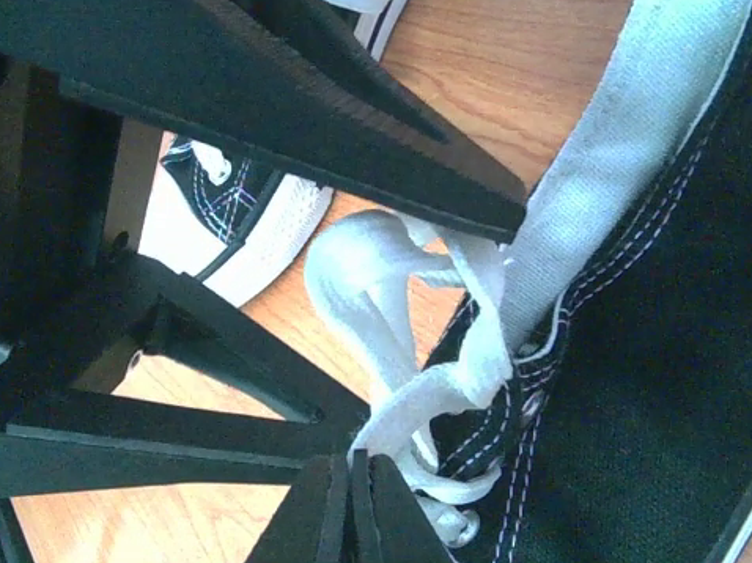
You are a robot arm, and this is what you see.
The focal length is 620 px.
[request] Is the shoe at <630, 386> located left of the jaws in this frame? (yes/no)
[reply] No
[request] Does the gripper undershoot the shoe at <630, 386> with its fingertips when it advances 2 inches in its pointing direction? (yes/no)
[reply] No
